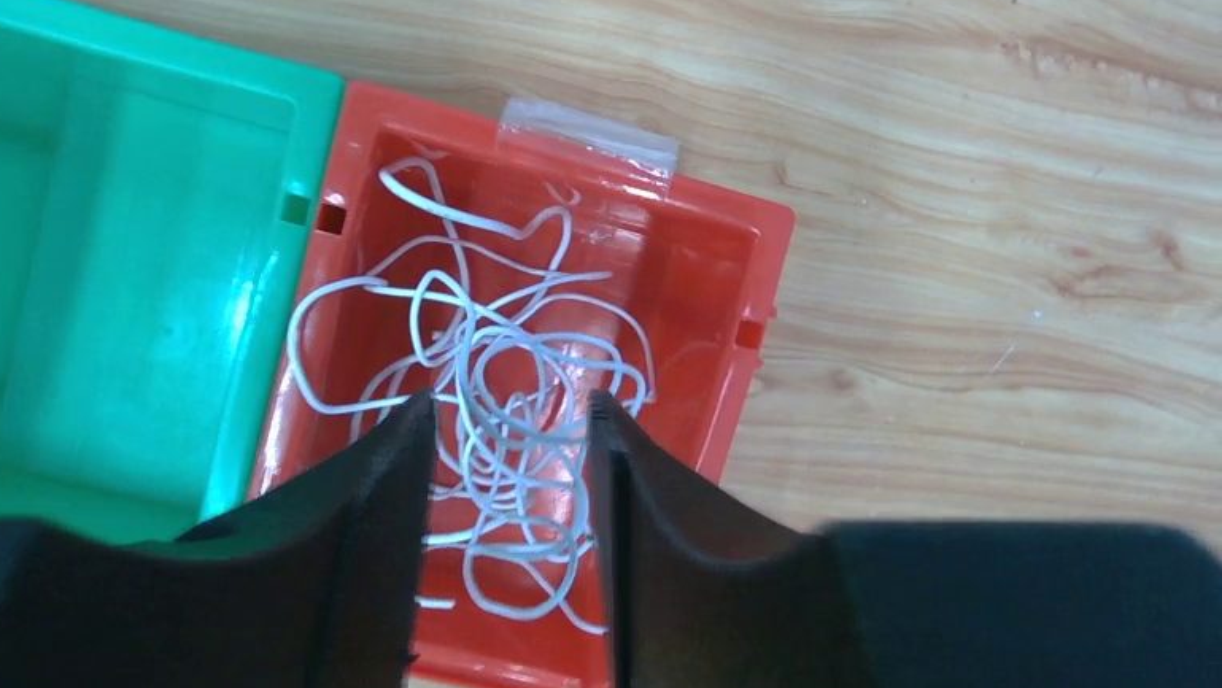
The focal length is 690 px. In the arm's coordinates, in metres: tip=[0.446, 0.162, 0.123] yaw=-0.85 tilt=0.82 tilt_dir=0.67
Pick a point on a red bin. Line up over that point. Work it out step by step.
Red bin: at (703, 315)
Going straight down, the gripper lands at: (509, 359)
Error right in the image ≈ 0.057 m
Error up in the image ≈ 0.018 m
Image right, in the arm's axes = (cos(yaw), sin(yaw)) = (cos(-0.85), sin(-0.85)) = (0.660, -0.751)
Image up, in the arm's axes = (-sin(yaw), cos(yaw)) = (0.751, 0.660)
Move = error right * image right + error up * image up = 0.057 * (0.660, -0.751) + 0.018 * (0.751, 0.660) = (0.051, -0.031) m
Target = tip + move = (0.446, 0.162) + (0.051, -0.031) = (0.497, 0.131) m
Distance to move = sqrt(0.051^2 + (-0.031)^2) = 0.060 m
Lined up already (within 0.02 m)? 0.060 >= 0.02, so no
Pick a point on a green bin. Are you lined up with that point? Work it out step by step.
Green bin: at (115, 258)
Going straight down, the gripper lands at: (509, 359)
Error right in the image ≈ -0.140 m
Error up in the image ≈ 0.036 m
Image right, in the arm's axes = (cos(yaw), sin(yaw)) = (cos(-0.85), sin(-0.85)) = (0.660, -0.751)
Image up, in the arm's axes = (-sin(yaw), cos(yaw)) = (0.751, 0.660)
Move = error right * image right + error up * image up = -0.140 * (0.660, -0.751) + 0.036 * (0.751, 0.660) = (-0.065, 0.129) m
Target = tip + move = (0.446, 0.162) + (-0.065, 0.129) = (0.381, 0.291) m
Distance to move = sqrt((-0.065)^2 + 0.129^2) = 0.144 m
Lined up (within 0.02 m)? 0.144 >= 0.02, so no
